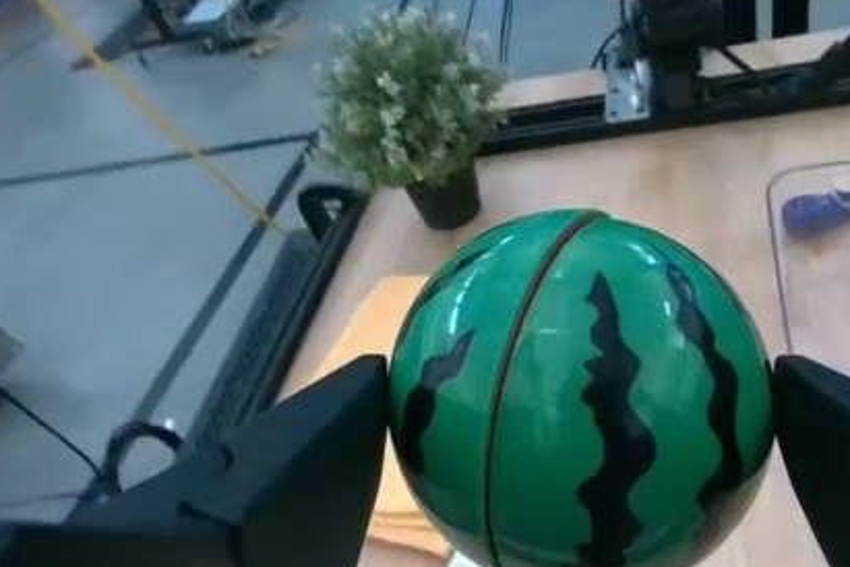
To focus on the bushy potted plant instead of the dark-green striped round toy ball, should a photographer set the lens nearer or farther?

farther

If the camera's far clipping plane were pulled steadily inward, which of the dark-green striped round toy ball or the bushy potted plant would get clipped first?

the bushy potted plant

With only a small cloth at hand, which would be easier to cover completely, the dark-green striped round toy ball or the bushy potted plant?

the dark-green striped round toy ball

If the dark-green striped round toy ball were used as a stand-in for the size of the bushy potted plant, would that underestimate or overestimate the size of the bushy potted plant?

underestimate

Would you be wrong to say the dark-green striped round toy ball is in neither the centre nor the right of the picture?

yes

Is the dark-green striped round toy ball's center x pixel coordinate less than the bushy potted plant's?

no

